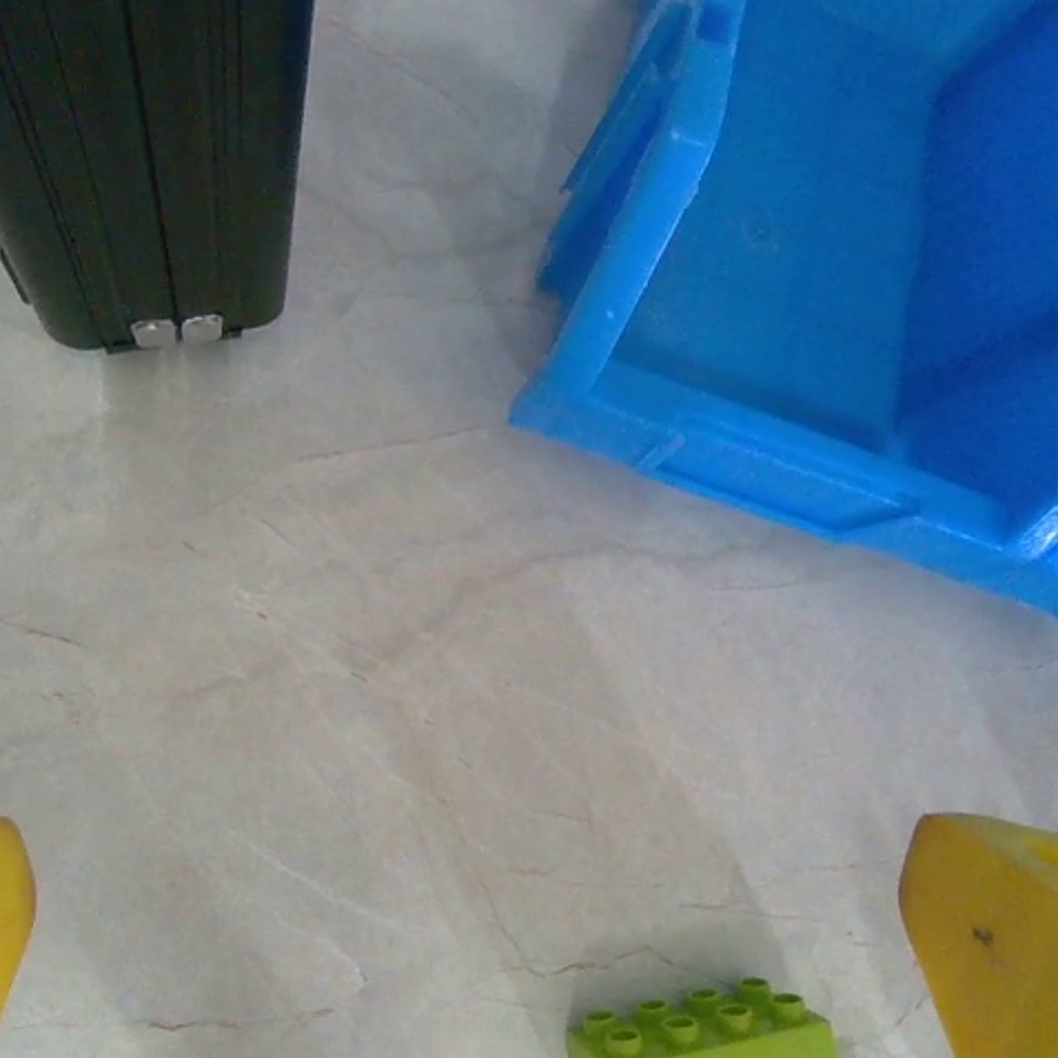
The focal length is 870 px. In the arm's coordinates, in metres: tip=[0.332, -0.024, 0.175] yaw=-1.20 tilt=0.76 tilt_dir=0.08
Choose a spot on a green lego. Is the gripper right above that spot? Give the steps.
Green lego: pixel (753, 1025)
Going straight down, the gripper lands at: (316, 808)
Offset right in the picture ≈ 0.114 m
Offset up in the picture ≈ -0.057 m
Picture right, in the arm's axes = (cos(yaw), sin(yaw)) = (cos(-1.20), sin(-1.20)) = (0.362, -0.932)
Picture up, in the arm's axes = (-sin(yaw), cos(yaw)) = (0.932, 0.362)
Move = offset right × picture right + offset up × picture up = 0.114 × (0.362, -0.932) + (-0.057) × (0.932, 0.362) = (-0.012, -0.127) m
New position = tip + move = (0.332, -0.024) + (-0.012, -0.127) = (0.320, -0.151) m
Length of the move = √((-0.012)² + (-0.127)²) = 0.128 m
Lined up (within 0.02 m)? 0.128 ≥ 0.02, so no
